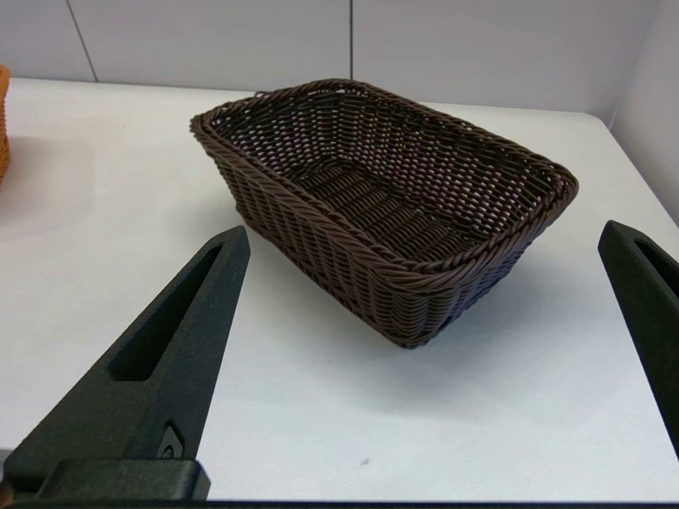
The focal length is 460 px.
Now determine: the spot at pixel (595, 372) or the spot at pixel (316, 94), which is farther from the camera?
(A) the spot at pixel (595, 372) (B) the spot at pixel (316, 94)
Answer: B
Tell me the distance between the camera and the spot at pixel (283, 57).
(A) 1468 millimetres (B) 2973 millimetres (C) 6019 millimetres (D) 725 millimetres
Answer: D
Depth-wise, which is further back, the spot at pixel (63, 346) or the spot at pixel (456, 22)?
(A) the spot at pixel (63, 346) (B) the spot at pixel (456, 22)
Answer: B
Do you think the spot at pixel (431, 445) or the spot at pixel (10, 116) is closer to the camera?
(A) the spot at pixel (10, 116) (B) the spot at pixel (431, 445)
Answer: B
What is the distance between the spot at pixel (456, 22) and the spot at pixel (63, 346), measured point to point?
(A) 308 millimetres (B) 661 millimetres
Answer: B
